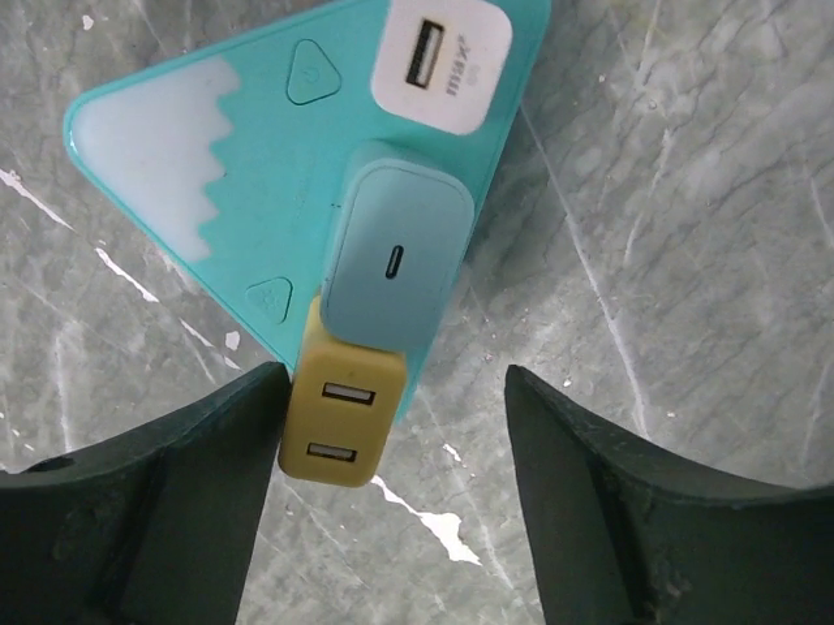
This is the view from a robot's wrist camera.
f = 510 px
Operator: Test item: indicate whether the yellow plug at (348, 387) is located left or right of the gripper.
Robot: left
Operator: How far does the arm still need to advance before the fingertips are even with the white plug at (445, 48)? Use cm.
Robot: 3.2
